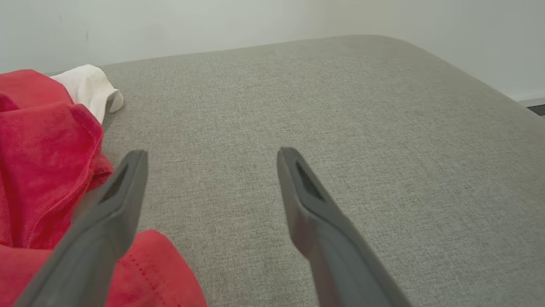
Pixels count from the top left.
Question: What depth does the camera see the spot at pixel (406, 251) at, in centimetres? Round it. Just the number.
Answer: 19

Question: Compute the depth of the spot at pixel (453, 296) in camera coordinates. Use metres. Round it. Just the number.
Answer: 0.18

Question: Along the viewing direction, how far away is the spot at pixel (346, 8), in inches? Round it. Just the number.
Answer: 24

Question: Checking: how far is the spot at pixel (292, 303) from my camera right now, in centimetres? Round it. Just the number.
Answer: 17

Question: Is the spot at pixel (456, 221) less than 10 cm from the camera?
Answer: No

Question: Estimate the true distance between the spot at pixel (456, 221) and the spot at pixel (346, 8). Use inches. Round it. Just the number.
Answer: 20

